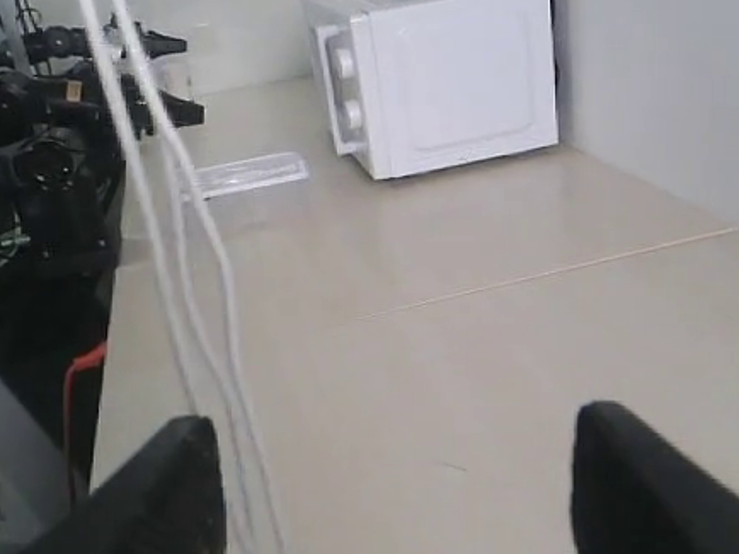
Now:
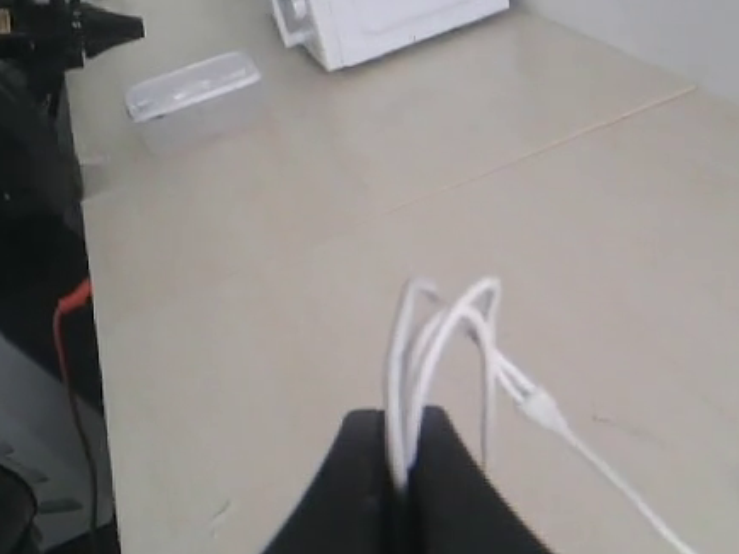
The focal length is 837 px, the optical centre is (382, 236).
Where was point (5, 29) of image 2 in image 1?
[75, 98]
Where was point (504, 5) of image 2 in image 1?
[553, 141]
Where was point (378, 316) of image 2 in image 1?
[384, 401]
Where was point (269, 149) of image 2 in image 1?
[306, 241]
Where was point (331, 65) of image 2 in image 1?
[378, 175]
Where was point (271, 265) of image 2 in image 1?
[286, 343]
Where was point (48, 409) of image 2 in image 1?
[43, 485]
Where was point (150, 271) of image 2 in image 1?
[167, 336]
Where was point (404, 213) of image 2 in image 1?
[426, 311]
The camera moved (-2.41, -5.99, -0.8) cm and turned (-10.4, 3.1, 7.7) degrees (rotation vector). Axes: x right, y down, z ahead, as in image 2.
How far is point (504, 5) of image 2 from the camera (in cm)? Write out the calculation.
In image 1: (553, 141)
Lens distortion: small
Corrected for the turn = (553, 141) rotated by (10.4, -3.1, -7.7) degrees = (487, -36)
Disparity in y = -36 − 5 = -41 px
Pixels from centre = -36 − 236 = -272 px
Depth = (focal length × move down − pixels from centre × move ahead) ÷ disparity = (837 × (-5.99) − (-272) × (-0.8)) ÷ (-41) = (-5013.63 − 217.6) ÷ (-41) = -5231.23 ÷ (-41) = 127.6 cm
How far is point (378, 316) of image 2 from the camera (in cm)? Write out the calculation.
In image 1: (384, 401)
Lens distortion: small
Corrected for the turn = (384, 401) rotated by (10.4, -3.1, -7.7) degrees = (351, 249)
Disparity in y = 249 − 316 = -67 px
Pixels from centre = 249 − 236 = 13 px
Depth = (focal length × move down − pixels from centre × move ahead) ÷ disparity = (837 × (-5.99) − 13 × (-0.8)) ÷ (-67) = (-5013.63 − (-10.4)) ÷ (-67) = -5003.23 ÷ (-67) = 74.7 cm
